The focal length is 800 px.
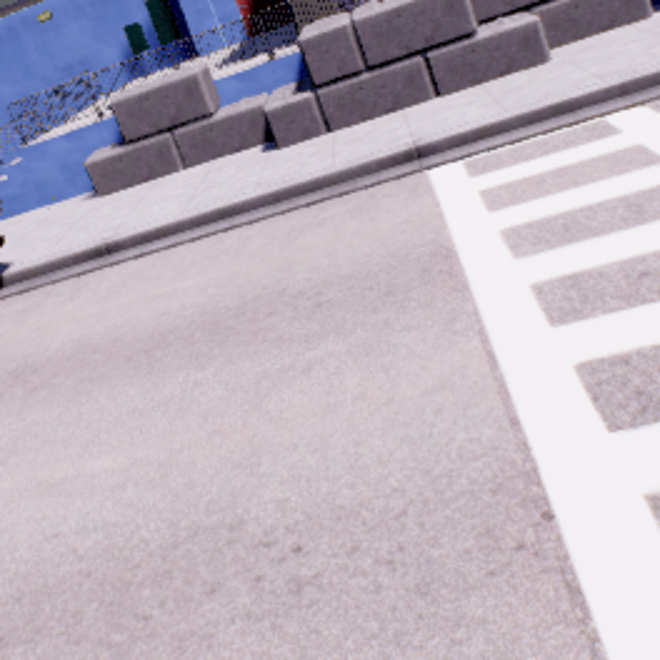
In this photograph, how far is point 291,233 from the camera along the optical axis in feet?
34.8

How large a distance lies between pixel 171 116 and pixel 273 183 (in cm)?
412

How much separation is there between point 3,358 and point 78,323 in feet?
3.28

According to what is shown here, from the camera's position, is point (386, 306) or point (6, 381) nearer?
point (386, 306)

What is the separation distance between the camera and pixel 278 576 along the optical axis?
504 centimetres

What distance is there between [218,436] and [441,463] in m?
1.93

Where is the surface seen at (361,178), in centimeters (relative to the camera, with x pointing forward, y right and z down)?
(1162, 44, -224)

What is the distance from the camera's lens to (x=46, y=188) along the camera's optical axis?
16842 mm

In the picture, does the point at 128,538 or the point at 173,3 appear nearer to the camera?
the point at 128,538

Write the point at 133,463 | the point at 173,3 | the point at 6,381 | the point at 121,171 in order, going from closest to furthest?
the point at 133,463 → the point at 6,381 → the point at 121,171 → the point at 173,3

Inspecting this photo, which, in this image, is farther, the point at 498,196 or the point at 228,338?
the point at 498,196

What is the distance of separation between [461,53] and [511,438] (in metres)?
9.74

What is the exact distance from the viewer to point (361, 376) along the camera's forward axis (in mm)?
6771

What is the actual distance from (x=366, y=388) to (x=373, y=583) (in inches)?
79.1

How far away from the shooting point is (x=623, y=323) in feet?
20.7

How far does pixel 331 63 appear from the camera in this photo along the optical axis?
13639 millimetres

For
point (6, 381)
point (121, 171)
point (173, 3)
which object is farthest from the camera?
point (173, 3)

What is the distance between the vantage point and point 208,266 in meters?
10.5

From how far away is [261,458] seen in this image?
6161mm

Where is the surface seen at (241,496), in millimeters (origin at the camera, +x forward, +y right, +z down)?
(5831, -643, 1087)

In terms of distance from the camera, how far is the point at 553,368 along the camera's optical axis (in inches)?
239

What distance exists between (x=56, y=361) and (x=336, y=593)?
18.0 ft

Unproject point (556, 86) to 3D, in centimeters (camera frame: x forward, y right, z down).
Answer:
(1199, 334, -368)
